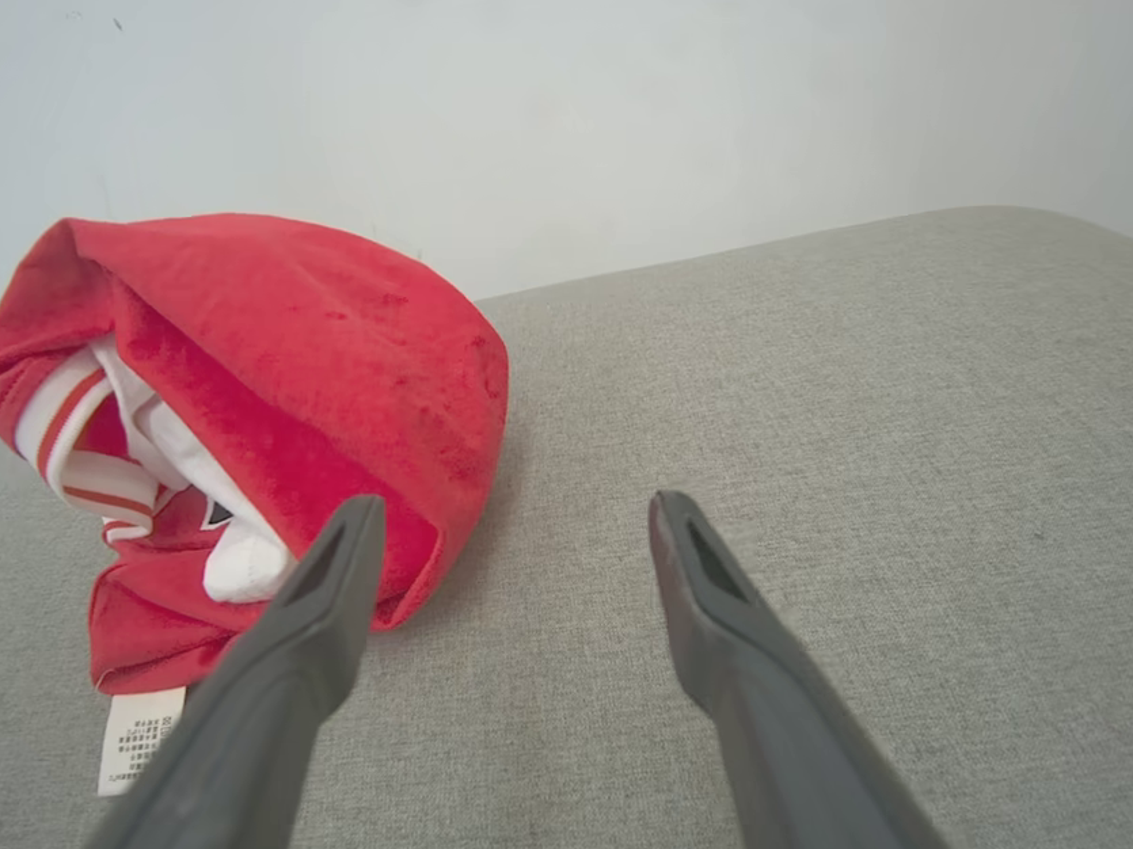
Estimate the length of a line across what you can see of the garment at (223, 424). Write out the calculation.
True span ≈ 15.4 cm
Endpoints: (42, 476), (502, 345)
Span in pixels = √((502 − 42)² + (476 − 345)²) = 478 px
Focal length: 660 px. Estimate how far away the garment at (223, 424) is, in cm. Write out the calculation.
Depth = focal length × true span / span in pixels = 660 × 15.4 / 478 = 21.3 cm
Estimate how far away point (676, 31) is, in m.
0.528
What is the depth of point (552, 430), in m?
0.301
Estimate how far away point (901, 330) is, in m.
0.315
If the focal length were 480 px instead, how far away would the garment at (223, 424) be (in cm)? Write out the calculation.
Depth = focal length × true span / span in pixels = 480 × 15.4 / 478 = 15.5 cm
